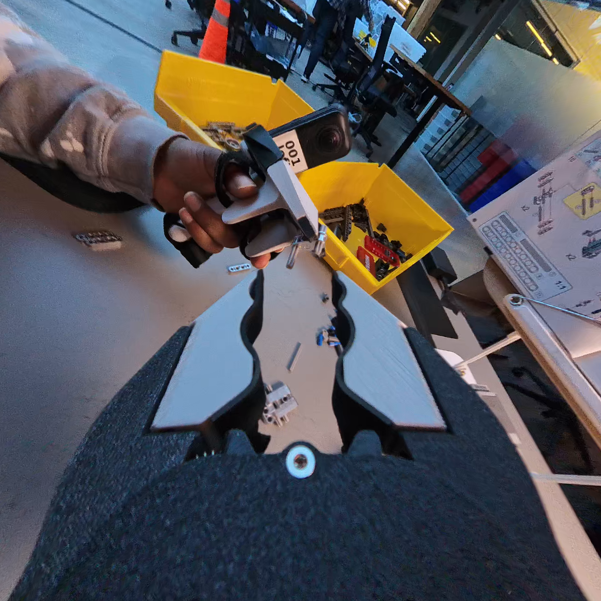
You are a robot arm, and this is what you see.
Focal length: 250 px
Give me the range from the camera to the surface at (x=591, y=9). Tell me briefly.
Looks like 3.24 meters.
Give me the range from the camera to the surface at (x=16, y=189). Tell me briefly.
Looks like 0.25 meters.
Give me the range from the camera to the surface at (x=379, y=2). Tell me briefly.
Looks like 3.94 meters.
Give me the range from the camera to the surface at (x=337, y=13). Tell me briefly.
Looks like 3.34 meters.
